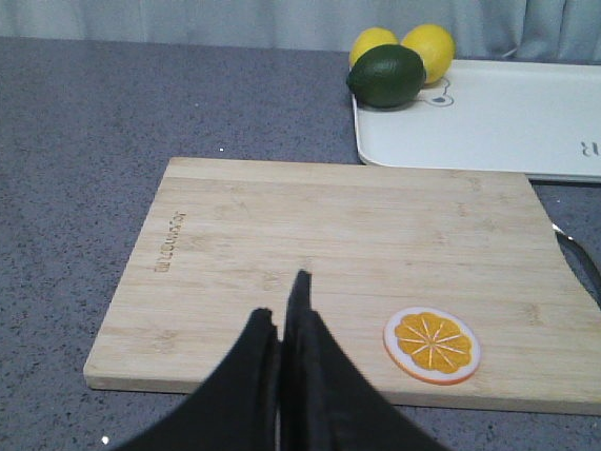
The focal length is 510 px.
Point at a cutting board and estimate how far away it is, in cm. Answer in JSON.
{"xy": [391, 239], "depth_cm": 40.6}
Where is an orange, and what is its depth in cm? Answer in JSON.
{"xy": [428, 341], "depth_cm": 32.3}
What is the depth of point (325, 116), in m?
0.60
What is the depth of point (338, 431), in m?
0.07
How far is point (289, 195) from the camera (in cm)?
44.8
